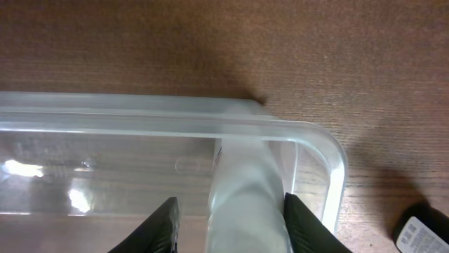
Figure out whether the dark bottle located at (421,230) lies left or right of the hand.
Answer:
right
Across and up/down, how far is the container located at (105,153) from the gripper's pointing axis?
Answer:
left by 100 mm and down by 30 mm
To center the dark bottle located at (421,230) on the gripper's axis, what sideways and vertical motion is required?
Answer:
right by 169 mm and down by 89 mm
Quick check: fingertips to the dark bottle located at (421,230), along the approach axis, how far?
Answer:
67 mm
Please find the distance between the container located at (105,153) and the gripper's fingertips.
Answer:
140 mm
